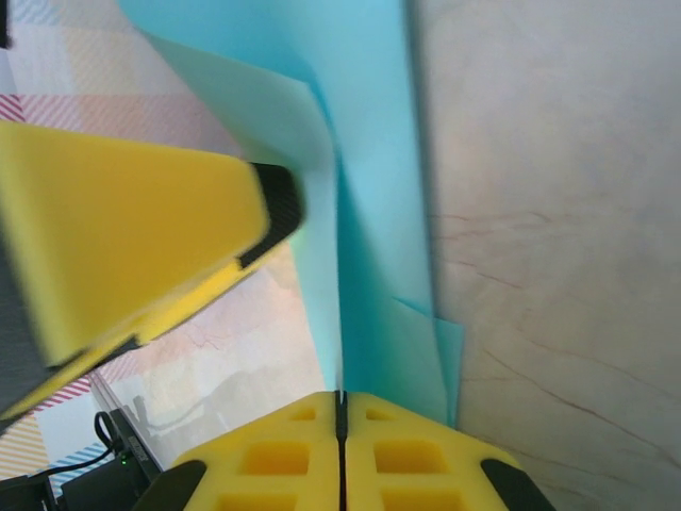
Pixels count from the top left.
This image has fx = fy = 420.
1. Is the fingertip distance to the paper at (305,79) shorter than 0.2 metres? Write 1 for yes and 0 for no.
1
